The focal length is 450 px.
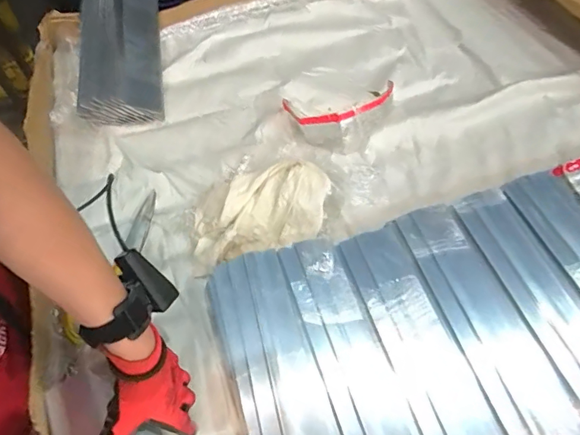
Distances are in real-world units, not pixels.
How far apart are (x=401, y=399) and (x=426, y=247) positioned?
18.3 cm

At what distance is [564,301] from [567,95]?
39.2 cm

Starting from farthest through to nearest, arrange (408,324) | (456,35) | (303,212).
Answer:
(456,35)
(303,212)
(408,324)

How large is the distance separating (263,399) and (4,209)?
0.324 metres

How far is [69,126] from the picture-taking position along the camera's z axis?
0.704m

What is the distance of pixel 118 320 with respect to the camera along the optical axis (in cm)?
37.9

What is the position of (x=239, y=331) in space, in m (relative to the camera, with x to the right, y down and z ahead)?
(-0.059, 0.131, 0.512)

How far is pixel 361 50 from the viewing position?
0.855 metres

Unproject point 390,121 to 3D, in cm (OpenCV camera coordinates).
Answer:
(16.4, -15.7, 74.7)

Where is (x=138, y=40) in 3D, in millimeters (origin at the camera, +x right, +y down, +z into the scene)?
(-265, -308, 759)

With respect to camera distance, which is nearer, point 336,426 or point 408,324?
point 336,426

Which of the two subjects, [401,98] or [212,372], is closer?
[212,372]

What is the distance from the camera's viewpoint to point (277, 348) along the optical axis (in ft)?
1.638

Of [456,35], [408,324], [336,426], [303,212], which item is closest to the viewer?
[336,426]

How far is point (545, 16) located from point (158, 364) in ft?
2.760

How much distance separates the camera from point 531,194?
60.7cm

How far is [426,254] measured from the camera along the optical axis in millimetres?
566

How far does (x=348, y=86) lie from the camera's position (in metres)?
0.805

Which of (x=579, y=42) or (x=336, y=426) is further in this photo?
(x=579, y=42)

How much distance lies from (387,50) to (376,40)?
0.033 meters

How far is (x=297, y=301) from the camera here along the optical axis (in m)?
0.529

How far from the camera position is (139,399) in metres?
0.418

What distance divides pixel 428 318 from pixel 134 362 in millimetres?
329
